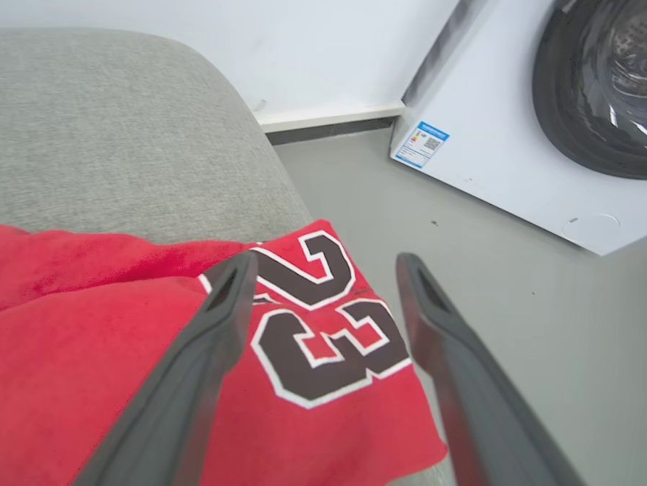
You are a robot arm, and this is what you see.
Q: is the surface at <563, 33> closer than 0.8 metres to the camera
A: Yes
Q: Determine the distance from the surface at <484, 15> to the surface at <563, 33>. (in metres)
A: About 0.127 metres apart.
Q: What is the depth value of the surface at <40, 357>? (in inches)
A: Looks like 4.7 inches.
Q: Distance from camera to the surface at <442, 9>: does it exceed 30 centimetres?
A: Yes
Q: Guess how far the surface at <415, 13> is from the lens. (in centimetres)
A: 62.1 centimetres.
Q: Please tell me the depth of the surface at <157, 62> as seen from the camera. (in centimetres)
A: Depth: 27.9 centimetres.
